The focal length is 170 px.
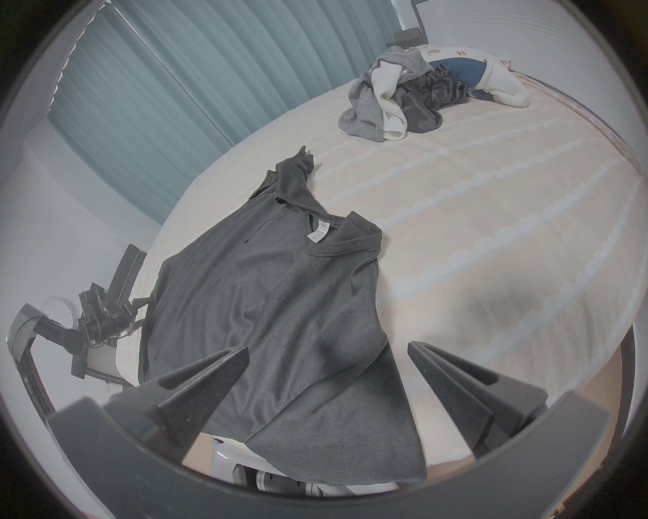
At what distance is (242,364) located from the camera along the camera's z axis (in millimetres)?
85

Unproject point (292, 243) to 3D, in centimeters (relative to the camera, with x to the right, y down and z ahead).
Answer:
(-4.1, -2.0, 22.7)

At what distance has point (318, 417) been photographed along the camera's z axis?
0.110 meters

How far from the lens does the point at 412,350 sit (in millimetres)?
84

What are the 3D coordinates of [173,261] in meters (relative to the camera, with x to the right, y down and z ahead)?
(-0.446, 0.007, 0.423)

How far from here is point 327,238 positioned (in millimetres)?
199

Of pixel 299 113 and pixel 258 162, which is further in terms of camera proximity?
pixel 299 113

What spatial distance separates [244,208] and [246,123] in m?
1.400

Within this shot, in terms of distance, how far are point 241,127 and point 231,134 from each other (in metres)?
0.114

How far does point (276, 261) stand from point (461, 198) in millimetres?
233

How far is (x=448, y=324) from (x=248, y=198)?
0.437 metres

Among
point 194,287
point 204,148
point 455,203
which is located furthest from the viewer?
point 204,148

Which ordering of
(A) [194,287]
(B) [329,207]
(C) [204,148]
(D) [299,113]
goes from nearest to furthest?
(B) [329,207] → (A) [194,287] → (D) [299,113] → (C) [204,148]

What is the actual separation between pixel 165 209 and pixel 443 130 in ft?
9.003

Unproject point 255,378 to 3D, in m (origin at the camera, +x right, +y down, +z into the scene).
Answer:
(-0.071, 0.125, 0.156)

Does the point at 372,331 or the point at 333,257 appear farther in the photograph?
the point at 333,257

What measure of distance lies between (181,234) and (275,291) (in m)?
0.633

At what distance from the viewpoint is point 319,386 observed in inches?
4.90

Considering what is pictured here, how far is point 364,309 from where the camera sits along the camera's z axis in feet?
0.467

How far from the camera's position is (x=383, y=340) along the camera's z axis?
124 millimetres

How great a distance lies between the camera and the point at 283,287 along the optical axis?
0.608 ft

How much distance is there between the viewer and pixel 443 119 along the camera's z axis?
0.237 meters

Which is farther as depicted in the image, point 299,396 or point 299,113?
point 299,113
